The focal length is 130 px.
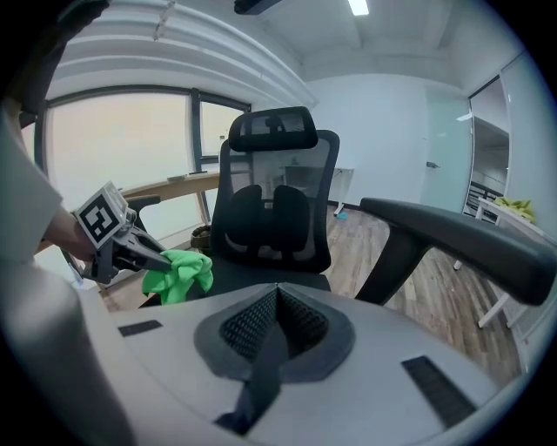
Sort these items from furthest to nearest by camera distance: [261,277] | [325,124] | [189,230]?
[325,124] > [189,230] > [261,277]

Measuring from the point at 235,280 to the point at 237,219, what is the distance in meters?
0.230

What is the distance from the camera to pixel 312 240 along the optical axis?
0.457 m

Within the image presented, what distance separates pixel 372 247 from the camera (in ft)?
3.835

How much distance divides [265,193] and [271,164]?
120 millimetres

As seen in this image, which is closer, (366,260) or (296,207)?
(296,207)

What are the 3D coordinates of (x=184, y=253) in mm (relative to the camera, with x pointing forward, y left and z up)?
(237, 197, -69)

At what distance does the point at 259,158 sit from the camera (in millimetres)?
491

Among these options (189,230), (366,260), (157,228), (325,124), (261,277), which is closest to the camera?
(261,277)

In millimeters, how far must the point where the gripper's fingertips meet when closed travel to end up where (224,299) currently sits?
44

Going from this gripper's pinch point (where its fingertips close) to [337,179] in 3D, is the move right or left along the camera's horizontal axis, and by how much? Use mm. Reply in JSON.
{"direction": "right", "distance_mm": 1028}

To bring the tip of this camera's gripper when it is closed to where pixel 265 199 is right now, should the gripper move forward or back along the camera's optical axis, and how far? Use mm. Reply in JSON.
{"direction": "forward", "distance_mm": 374}

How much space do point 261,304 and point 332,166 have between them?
0.486 metres

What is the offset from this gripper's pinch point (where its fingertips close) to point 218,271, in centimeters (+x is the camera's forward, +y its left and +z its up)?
(33.4, 21.4, -13.5)

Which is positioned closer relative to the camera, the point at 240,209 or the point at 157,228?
the point at 240,209

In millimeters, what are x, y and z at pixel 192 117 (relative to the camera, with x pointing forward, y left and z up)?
(1080, 953, 1160)

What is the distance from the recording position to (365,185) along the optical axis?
6.363 feet

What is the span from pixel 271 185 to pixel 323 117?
2433mm

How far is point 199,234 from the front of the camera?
3.398 ft

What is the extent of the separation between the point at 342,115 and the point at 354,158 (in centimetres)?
78.6

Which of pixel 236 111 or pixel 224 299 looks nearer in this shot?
pixel 224 299

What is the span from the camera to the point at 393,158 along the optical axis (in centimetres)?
152.5

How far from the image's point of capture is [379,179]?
1779 mm

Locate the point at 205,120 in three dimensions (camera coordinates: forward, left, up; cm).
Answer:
(123.9, 87.4, 121.5)

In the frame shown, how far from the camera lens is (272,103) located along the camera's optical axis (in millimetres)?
1668

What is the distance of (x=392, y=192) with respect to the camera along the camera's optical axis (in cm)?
170.8

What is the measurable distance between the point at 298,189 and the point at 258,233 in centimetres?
22.0
